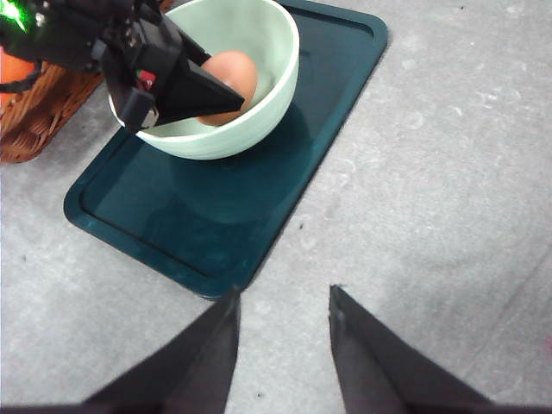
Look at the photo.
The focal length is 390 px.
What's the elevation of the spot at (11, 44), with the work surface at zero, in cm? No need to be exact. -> 13
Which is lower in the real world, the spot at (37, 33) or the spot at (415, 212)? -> spot at (415, 212)
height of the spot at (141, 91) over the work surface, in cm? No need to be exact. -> 10
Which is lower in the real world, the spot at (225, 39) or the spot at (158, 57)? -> spot at (225, 39)
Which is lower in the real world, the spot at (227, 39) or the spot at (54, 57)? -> spot at (227, 39)
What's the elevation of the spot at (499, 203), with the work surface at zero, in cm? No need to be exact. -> 0
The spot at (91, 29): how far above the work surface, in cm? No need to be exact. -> 12
